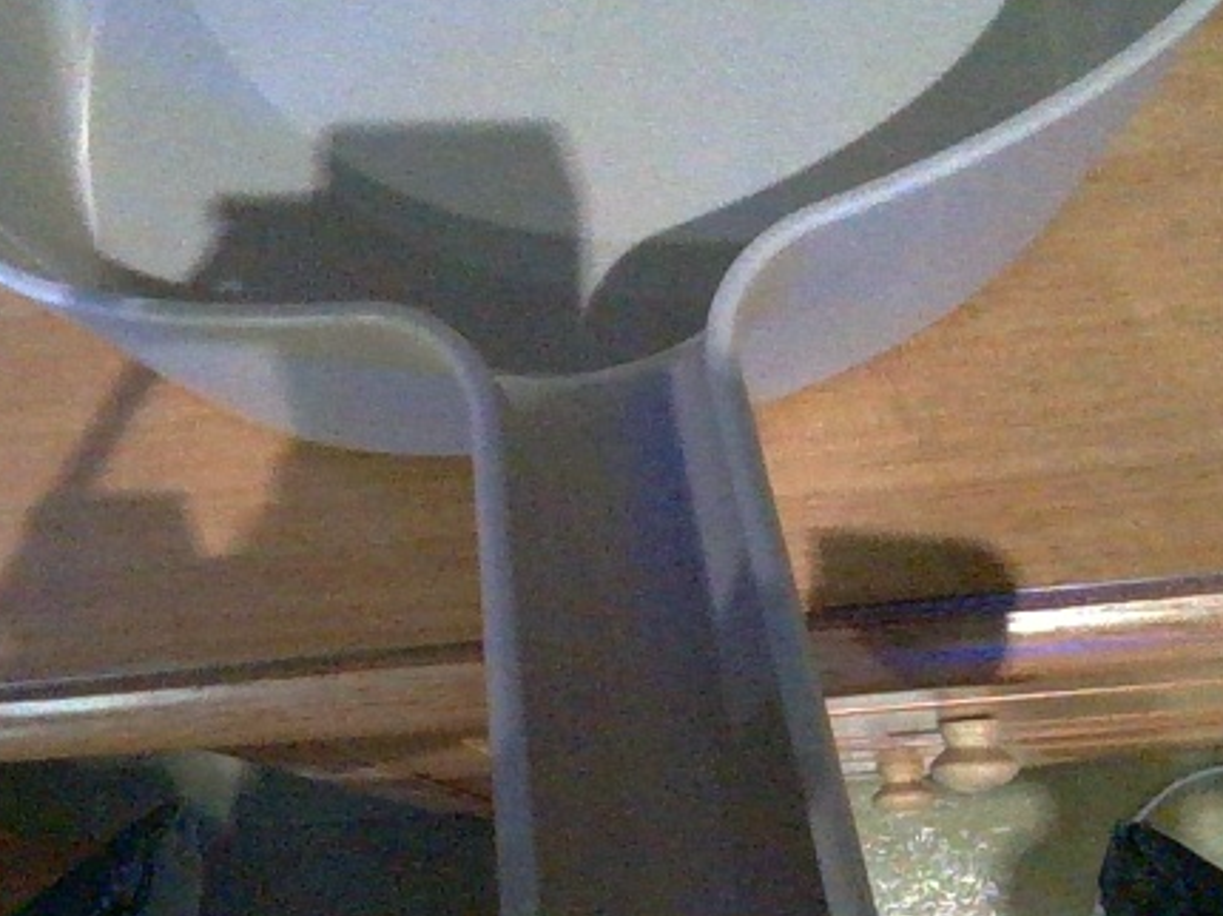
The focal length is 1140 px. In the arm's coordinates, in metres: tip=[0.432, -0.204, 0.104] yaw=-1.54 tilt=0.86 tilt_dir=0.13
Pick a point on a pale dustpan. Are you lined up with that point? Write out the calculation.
Pale dustpan: at (490, 174)
Spot straight below the gripper: (647, 868)
Offset right in the picture ≈ -0.028 m
Offset up in the picture ≈ 0.134 m
Picture right, in the arm's axes = (cos(yaw), sin(yaw)) = (cos(-1.54), sin(-1.54)) = (0.031, -1.000)
Picture up, in the arm's axes = (-sin(yaw), cos(yaw)) = (1.000, 0.031)
Move = offset right × picture right + offset up × picture up = -0.028 × (0.031, -1.000) + 0.134 × (1.000, 0.031) = (0.133, 0.032) m
New position = tip + move = (0.432, -0.204) + (0.133, 0.032) = (0.565, -0.172) m
Length of the move = √(0.133² + 0.032²) = 0.137 m
Lined up (within 0.02 m)? 0.137 ≥ 0.02, so no
